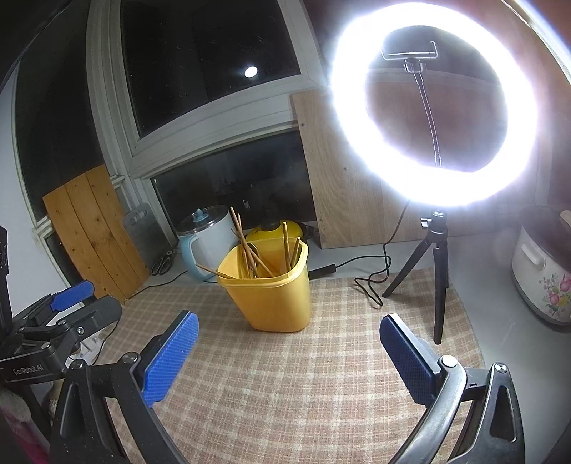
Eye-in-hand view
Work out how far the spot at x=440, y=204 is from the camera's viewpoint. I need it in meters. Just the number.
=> 0.237
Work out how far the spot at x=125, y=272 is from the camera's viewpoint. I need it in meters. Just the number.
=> 0.599
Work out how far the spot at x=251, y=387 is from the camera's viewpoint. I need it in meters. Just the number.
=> 0.301
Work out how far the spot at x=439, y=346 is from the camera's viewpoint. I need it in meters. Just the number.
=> 0.269
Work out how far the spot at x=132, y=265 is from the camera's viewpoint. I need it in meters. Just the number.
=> 0.632
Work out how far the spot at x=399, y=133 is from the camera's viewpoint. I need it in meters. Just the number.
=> 0.413
